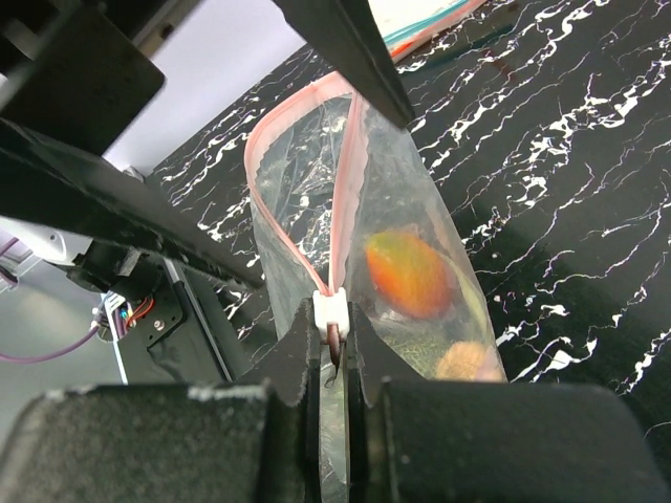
Input: How far away does point (249, 224) sit from the point where this was shot?
A. 23.5 in
B. 5.0 in
C. 10.8 in
Output: A
Input: I need to know if point (571, 278) is closer than 7 in to the camera.
A. No
B. Yes
Output: A
Input: Which one is closer to the lens, point (260, 468) or point (108, 256), in this image?
A. point (260, 468)
B. point (108, 256)
Output: A
Input: How far from the camera would you say point (646, 201) is?
A. 111.3 in
B. 58.2 in
C. 30.4 in
D. 15.9 in
Output: D
Input: Point (609, 321) — depth?
A. 23.7 in
B. 8.8 in
C. 14.5 in
Output: C
Input: How far away from the viewer does point (588, 153) sit?
A. 17.7 in
B. 25.9 in
Output: A
Input: Could you work out the distance between point (108, 256) and point (571, 278)?
A. 6.3 in
B. 20.6 in
C. 37.2 in
D. 11.4 in
Output: B
